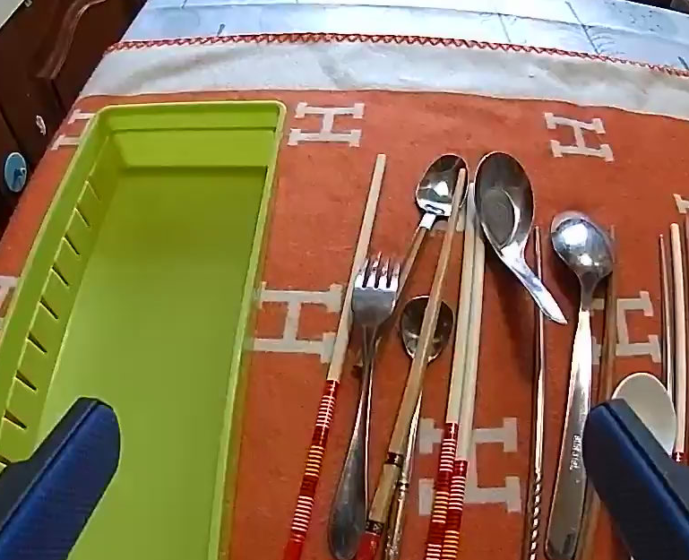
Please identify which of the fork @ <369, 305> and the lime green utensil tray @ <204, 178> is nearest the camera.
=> fork
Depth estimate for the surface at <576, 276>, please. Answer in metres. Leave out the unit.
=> 0.287
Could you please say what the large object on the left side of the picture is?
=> A lime-green plastic tray
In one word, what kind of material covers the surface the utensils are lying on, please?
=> Fabric
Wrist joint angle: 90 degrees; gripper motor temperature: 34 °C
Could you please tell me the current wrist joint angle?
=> The wrist joint angle is 90 degrees.
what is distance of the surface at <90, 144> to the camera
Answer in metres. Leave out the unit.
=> 0.290
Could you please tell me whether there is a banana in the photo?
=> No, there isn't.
